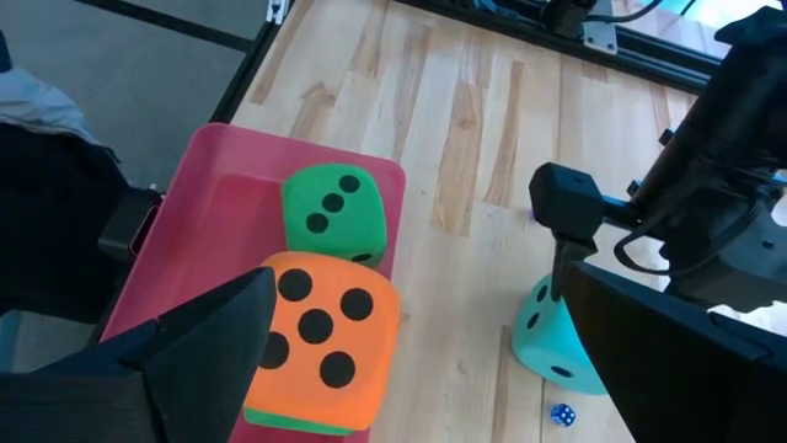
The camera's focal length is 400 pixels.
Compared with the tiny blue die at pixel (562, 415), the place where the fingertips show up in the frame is higher.
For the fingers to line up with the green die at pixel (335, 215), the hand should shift 0.054 meters to the left.
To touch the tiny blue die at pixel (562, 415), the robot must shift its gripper 0.139 meters to the right, 0.227 meters down and 0.171 meters forward.
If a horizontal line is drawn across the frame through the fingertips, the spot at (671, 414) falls below it.
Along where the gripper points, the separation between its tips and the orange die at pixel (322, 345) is 0.064 meters.
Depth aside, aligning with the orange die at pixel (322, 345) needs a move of 0.044 meters to the left and 0.068 meters down.
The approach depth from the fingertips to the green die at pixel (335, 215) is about 0.195 meters.
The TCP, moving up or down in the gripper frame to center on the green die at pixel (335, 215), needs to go 0.050 meters down.
